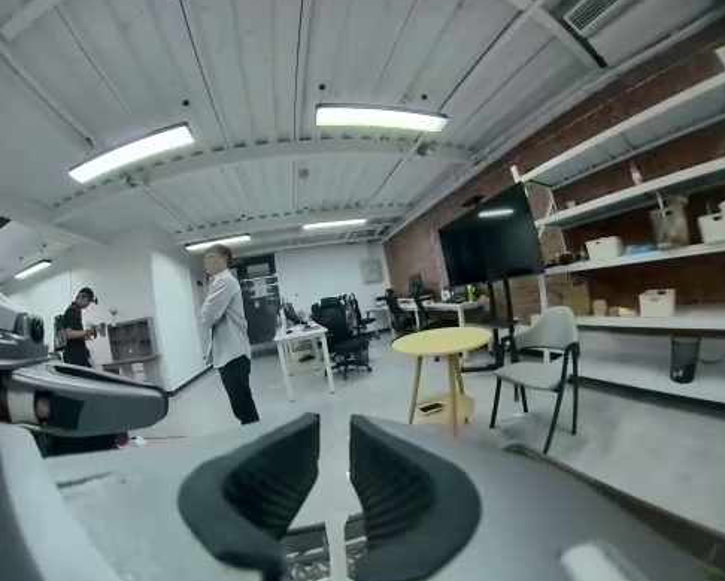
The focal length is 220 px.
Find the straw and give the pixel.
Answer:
(336, 557)

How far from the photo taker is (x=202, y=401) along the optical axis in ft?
8.005

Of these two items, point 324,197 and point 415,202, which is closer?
point 324,197

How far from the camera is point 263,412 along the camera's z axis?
2068 millimetres

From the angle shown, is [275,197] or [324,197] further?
[324,197]

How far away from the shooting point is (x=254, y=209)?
3655 mm

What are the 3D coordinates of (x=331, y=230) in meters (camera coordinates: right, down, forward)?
(-0.647, -1.301, 4.783)

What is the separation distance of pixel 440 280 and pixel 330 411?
10.305 feet

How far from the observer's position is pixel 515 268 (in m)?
1.718

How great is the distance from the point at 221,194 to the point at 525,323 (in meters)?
4.621

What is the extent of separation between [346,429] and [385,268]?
13.630ft

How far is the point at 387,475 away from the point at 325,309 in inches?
135.09

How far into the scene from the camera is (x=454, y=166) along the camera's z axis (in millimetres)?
3313

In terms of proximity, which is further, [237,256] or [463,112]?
[237,256]

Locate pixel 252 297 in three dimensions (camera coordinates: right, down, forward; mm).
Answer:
(-2410, 148, 4597)

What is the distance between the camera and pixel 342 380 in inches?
114.38

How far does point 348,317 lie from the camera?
3969mm

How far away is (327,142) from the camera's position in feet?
7.660
